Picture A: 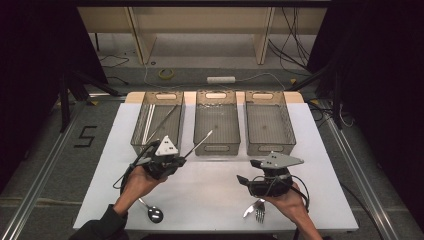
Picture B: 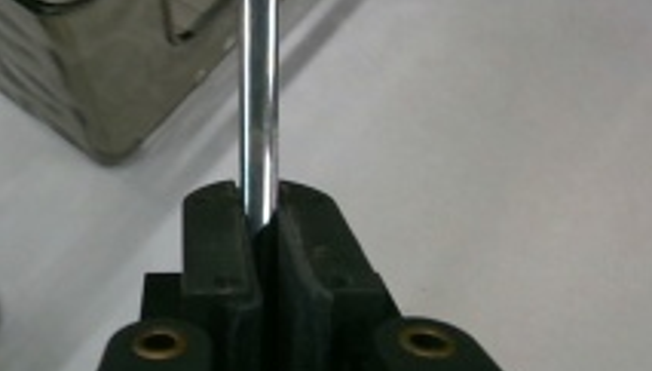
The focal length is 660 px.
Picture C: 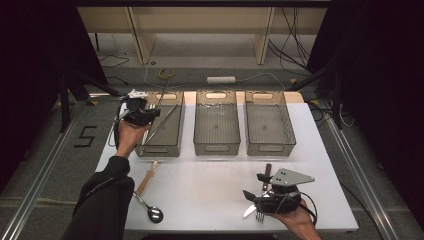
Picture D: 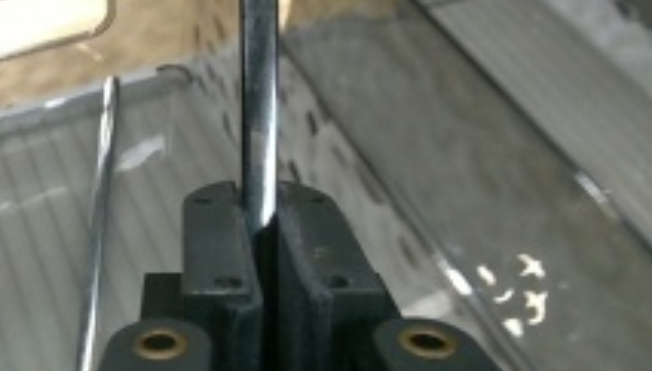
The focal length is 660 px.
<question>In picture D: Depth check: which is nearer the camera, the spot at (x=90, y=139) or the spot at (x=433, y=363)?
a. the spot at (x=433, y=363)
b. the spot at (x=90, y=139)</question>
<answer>a</answer>
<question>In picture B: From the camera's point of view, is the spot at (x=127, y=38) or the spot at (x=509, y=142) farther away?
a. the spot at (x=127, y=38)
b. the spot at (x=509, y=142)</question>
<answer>b</answer>
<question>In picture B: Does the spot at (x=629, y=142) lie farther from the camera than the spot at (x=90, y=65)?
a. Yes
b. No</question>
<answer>a</answer>
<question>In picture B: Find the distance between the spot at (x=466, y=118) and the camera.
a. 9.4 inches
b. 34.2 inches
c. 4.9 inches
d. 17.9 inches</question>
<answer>a</answer>
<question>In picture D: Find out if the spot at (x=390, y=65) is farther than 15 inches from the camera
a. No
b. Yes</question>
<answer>a</answer>
